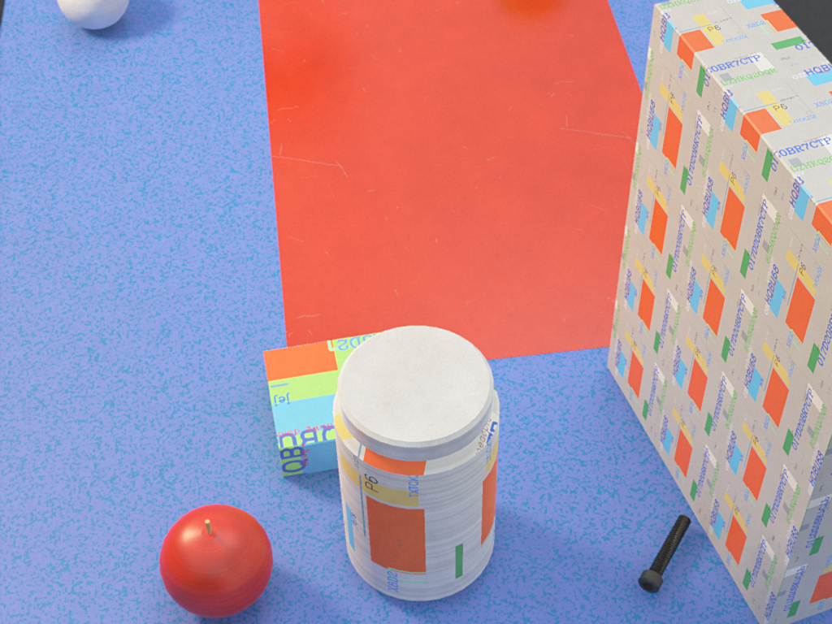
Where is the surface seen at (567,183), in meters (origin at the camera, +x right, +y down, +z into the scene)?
(0.107, -0.091, 0.981)

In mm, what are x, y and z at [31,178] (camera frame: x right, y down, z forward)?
(-276, -96, 995)

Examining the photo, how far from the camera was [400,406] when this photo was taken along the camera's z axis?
66.9 cm

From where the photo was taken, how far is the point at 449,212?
963 mm

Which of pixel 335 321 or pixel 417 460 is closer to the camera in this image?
pixel 417 460

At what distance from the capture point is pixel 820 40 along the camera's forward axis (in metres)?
2.200

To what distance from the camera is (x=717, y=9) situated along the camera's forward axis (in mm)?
661

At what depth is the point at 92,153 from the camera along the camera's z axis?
101.2 cm

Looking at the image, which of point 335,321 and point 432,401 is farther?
point 335,321

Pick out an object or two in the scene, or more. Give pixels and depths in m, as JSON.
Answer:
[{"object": "bolt", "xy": [664, 556], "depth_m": 0.765}]

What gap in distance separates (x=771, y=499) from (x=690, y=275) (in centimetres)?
12.0

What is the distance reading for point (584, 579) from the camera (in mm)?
767

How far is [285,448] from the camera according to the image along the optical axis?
0.795 meters

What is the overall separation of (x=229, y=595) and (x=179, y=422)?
0.155 m

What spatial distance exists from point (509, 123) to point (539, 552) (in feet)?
1.208

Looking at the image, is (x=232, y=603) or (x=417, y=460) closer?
(x=417, y=460)

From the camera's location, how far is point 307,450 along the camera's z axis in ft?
2.626

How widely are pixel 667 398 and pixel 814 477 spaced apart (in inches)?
6.11
